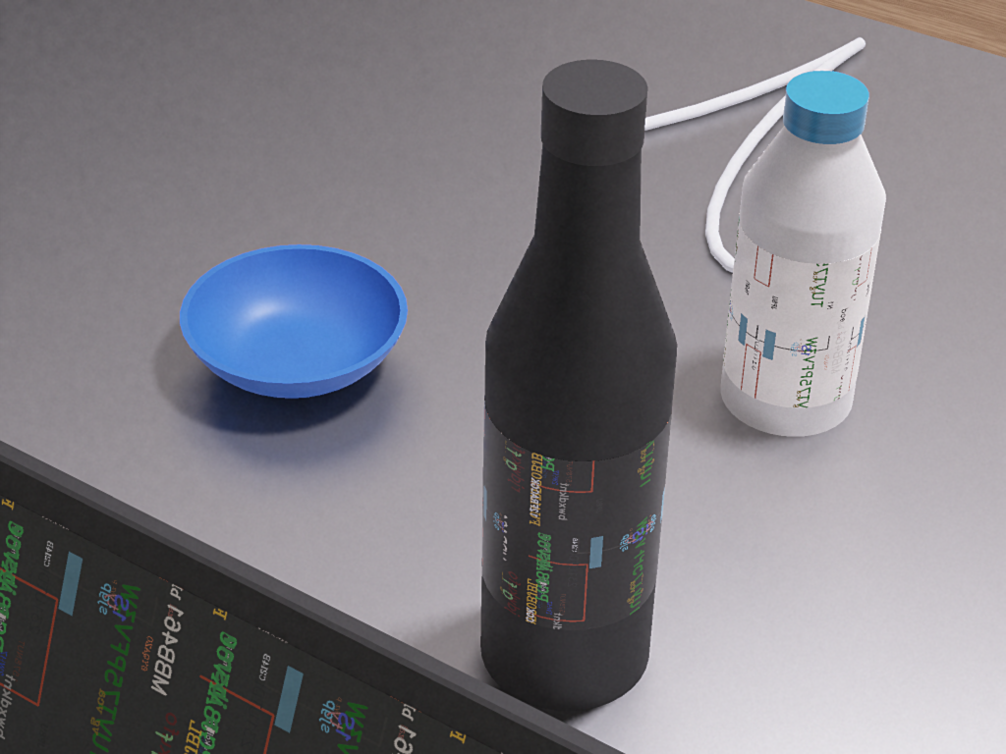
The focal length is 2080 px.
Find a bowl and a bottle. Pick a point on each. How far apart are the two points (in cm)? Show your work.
Bowl: at (294, 319), depth ≈ 87.4 cm
Bottle: at (804, 263), depth ≈ 77.4 cm
Gap across the image ≈ 20.1 cm
Depth gap = 87.4 − 77.4 = 10.0 cm
Total distance = √(gap across the image² + depth gap²) = √(20.1² + 10.0²) = 22.5 cm
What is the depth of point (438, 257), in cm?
91.6
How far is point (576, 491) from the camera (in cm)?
64.9
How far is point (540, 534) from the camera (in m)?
0.66
